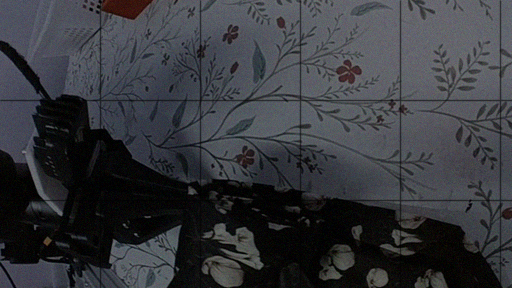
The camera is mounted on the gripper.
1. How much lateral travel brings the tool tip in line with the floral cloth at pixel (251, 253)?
The TCP must translate sideways to align with the floral cloth at pixel (251, 253), by 0.6 centimeters to the right.
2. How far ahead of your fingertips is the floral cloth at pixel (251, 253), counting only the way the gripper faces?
The approach depth from the fingertips to the floral cloth at pixel (251, 253) is about 2.5 centimeters.
